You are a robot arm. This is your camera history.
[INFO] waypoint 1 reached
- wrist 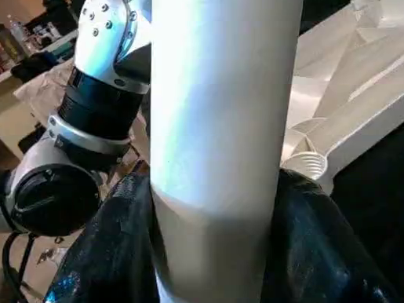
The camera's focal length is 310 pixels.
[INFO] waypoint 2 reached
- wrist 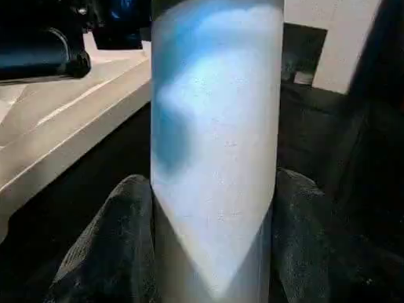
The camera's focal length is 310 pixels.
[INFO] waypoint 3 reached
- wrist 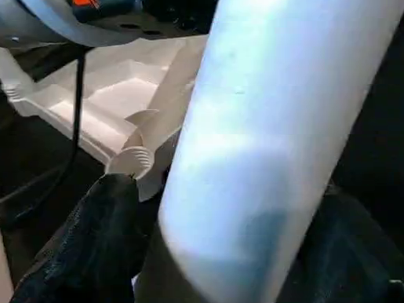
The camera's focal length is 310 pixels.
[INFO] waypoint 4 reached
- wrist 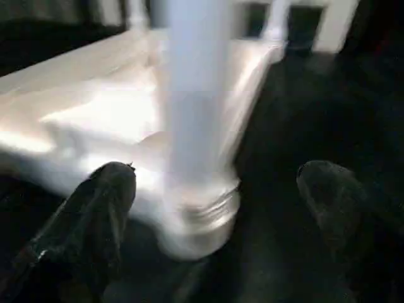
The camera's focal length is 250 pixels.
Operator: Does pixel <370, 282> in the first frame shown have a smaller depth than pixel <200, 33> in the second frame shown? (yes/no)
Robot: yes
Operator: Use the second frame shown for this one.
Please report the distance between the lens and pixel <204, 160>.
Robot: 8.5 cm
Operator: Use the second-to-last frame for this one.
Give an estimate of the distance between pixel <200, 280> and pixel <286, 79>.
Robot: 4.9 cm
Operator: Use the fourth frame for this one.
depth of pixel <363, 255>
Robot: 7.2 cm
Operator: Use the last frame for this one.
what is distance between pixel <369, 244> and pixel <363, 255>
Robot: 0.5 cm
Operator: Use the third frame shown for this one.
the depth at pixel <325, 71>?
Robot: 6.3 cm
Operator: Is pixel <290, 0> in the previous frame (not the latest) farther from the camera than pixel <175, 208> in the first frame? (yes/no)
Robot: no
